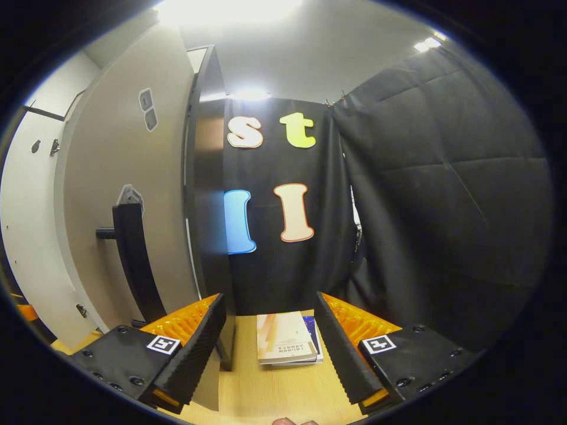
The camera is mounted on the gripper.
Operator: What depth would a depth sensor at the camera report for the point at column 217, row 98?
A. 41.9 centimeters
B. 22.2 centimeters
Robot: A
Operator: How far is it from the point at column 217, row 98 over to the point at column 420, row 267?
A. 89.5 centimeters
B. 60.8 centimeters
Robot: A
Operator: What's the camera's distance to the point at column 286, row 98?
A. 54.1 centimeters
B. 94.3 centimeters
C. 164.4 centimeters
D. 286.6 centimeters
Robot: B
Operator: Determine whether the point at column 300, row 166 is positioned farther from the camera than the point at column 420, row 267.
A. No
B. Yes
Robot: B
